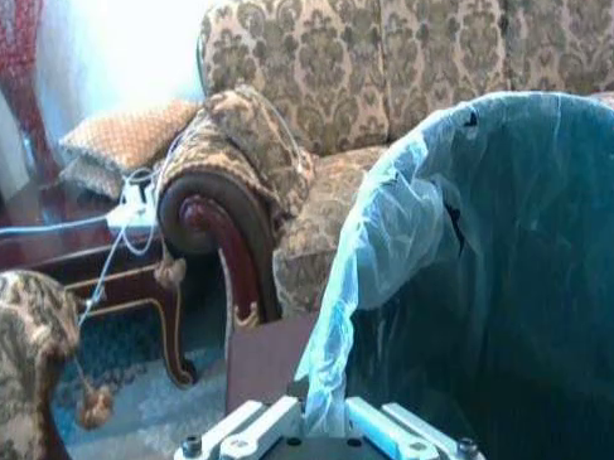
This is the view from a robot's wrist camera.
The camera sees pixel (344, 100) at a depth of 1.69 m.
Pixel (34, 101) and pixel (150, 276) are 0.95 m apart.
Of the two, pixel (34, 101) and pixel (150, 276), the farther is pixel (34, 101).
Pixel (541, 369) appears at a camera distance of 0.27 m.
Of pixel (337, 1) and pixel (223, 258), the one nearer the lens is pixel (223, 258).
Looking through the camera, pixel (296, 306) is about 1.25 m away.
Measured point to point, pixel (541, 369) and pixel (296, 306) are 1.01 m apart.
